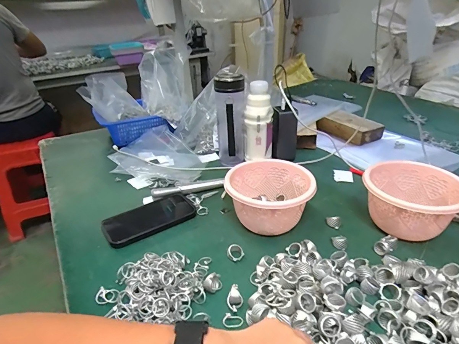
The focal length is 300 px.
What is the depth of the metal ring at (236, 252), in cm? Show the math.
Edges: (235, 243), (235, 262)
Real size parallel to the image plane: about 2.9 cm
Size in the image = 262 - 243 = 19 px
Distance = focal length * real size / size in the image = 300 * 2.9 / 19 = 45.8 cm
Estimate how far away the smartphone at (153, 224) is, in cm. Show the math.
Edges: (104, 236), (191, 202)
Real size parallel to the image plane: about 17.0 cm
Size in the image = sqrt((191 - 104)^2 + (236 - 202)^2) = 93 px
Distance = focal length * real size / size in the image = 300 * 17.0 / 93 = 54.8 cm
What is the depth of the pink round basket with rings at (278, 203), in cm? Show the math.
Edges: (224, 188), (317, 188)
Real size parallel to the image plane: about 16.3 cm
Size in the image = 317 - 224 = 93 px
Distance = focal length * real size / size in the image = 300 * 16.3 / 93 = 52.6 cm
